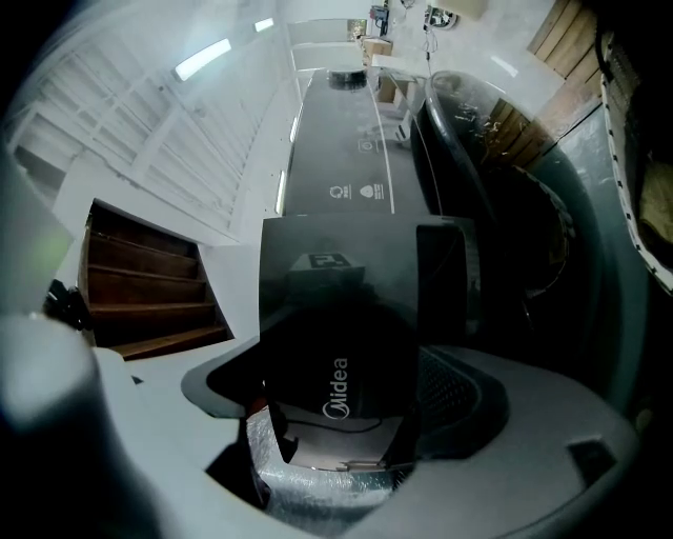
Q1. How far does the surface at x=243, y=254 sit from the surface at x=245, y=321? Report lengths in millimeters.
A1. roughly 724 mm

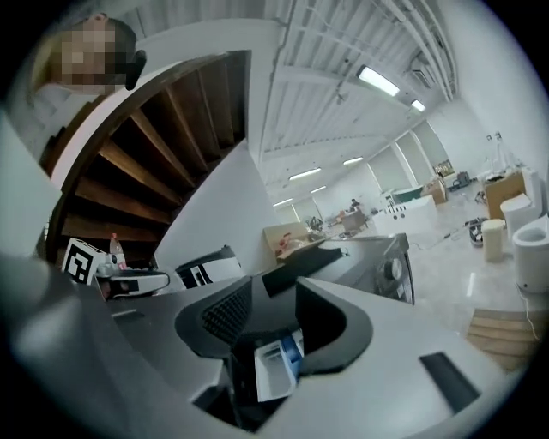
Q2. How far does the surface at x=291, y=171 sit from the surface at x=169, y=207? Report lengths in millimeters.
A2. roughly 3383 mm

